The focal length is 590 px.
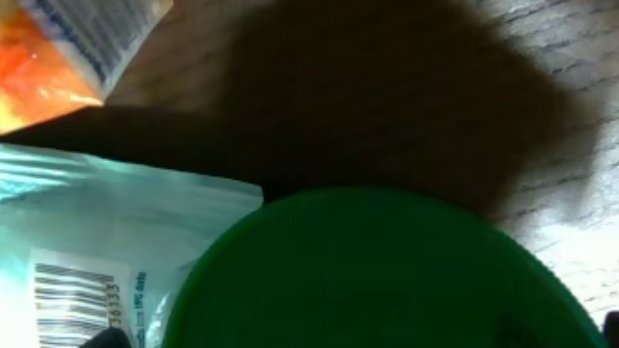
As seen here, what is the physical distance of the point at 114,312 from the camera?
0.320ft

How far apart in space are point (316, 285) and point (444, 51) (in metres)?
0.038

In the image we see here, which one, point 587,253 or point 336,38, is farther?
point 587,253

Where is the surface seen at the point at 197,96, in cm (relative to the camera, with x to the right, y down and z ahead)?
(-1.8, -1.3, 9.6)

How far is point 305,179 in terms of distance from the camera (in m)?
0.104

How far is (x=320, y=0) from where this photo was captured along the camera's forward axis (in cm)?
8.1

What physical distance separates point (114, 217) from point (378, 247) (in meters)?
0.043

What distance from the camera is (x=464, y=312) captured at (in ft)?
0.271

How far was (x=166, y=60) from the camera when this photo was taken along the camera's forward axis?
0.302ft

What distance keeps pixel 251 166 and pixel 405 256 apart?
3.3cm

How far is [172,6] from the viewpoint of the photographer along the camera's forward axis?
8.5 centimetres

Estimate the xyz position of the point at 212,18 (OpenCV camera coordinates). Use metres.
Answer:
(-0.014, -0.023, 0.086)

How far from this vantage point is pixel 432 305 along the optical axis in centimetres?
8.3

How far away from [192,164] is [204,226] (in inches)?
0.58

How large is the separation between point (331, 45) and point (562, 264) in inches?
2.42

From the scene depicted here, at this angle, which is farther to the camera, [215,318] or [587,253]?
[587,253]

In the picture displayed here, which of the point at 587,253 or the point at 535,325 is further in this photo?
the point at 587,253

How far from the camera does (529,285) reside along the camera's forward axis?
0.085 meters

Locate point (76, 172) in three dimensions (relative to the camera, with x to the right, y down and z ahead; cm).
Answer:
(-3.8, 0.0, 9.8)

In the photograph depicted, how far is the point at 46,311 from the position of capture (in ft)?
0.323

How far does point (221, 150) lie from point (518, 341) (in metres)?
0.057
